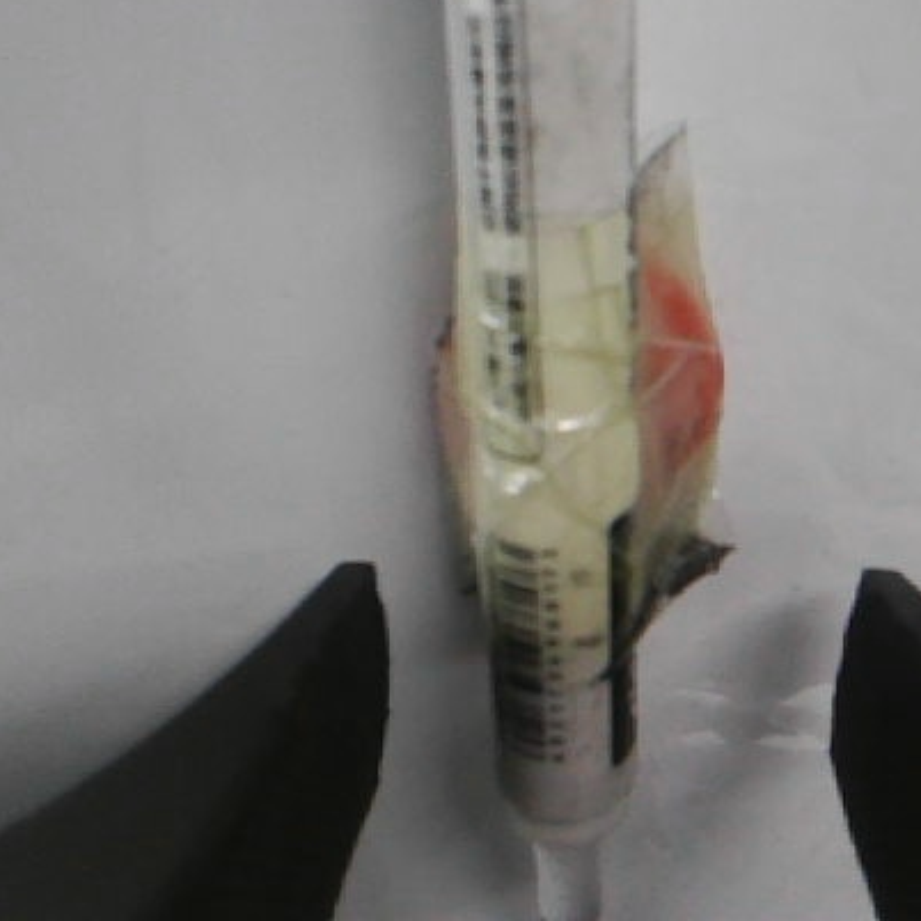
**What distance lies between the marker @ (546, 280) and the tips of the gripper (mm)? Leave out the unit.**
45

